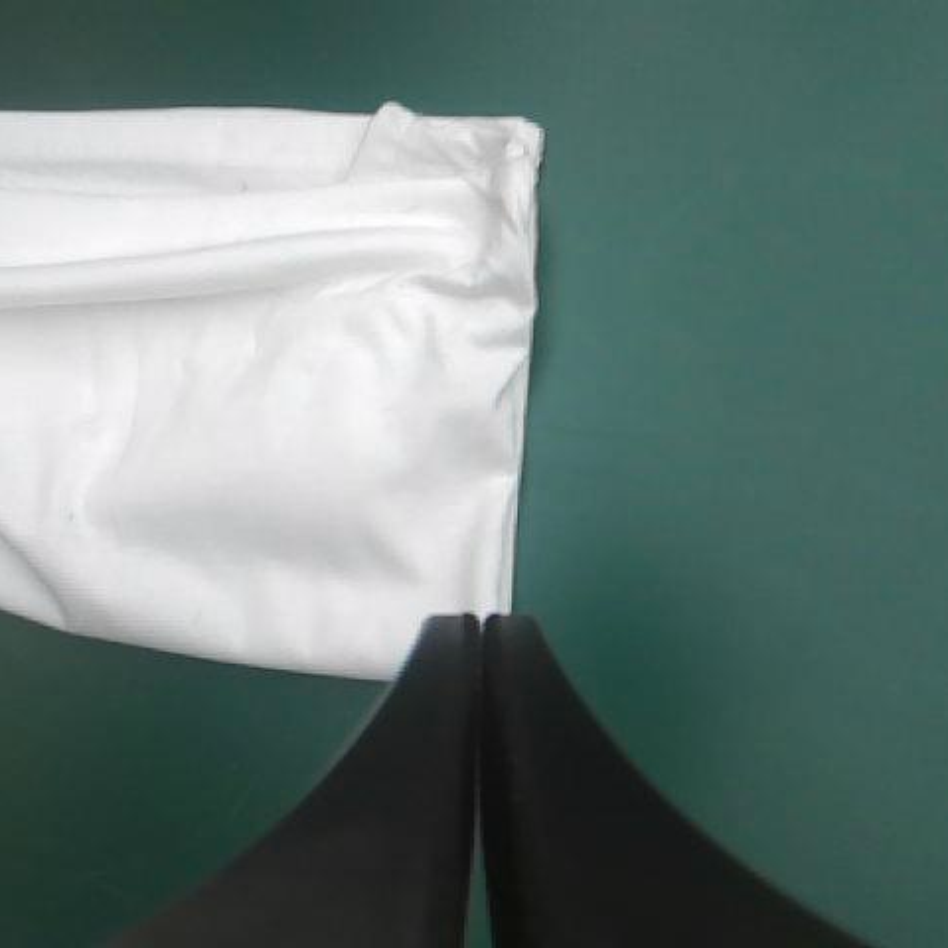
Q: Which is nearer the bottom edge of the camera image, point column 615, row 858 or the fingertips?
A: point column 615, row 858
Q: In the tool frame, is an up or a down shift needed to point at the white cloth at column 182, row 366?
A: down
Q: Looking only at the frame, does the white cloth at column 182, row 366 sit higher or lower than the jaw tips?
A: higher
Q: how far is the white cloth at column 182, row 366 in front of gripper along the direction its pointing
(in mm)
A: 236 mm
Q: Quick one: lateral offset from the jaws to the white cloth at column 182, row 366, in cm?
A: left by 10.5 cm
